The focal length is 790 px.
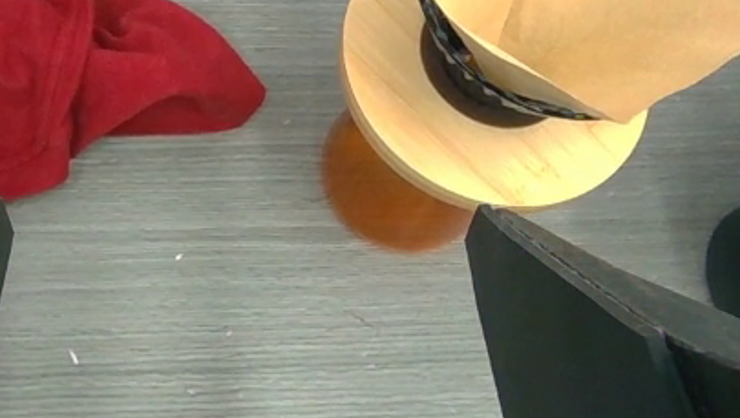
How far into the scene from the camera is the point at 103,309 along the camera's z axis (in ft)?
1.245

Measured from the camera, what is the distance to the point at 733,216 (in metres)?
0.470

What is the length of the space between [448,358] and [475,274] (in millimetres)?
271

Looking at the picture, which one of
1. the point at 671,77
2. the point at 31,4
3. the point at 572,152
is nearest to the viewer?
the point at 671,77

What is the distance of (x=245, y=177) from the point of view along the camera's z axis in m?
0.415

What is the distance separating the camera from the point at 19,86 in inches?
14.11

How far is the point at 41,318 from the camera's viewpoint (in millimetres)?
371

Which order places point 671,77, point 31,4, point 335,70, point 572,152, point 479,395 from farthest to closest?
point 335,70 > point 479,395 > point 31,4 > point 572,152 > point 671,77

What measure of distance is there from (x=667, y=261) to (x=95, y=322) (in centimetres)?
30.4

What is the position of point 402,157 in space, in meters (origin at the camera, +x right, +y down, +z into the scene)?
(0.011, -0.019, 0.286)

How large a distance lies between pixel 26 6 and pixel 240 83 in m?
0.114

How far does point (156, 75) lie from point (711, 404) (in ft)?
1.063

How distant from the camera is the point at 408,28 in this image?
0.301 metres

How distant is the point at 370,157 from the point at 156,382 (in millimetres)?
160

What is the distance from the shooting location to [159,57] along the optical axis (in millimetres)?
368

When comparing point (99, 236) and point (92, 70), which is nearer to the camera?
point (92, 70)

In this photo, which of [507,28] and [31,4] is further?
[31,4]

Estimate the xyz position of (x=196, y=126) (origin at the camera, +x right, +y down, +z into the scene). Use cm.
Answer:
(-9.2, -4.3, 40.8)

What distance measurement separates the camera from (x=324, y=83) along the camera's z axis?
1.447 feet

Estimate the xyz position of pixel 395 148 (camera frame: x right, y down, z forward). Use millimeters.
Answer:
(8, -22, 287)

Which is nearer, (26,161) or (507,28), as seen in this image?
(507,28)

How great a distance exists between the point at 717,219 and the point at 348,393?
0.231 m

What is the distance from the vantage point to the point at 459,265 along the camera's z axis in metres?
0.430
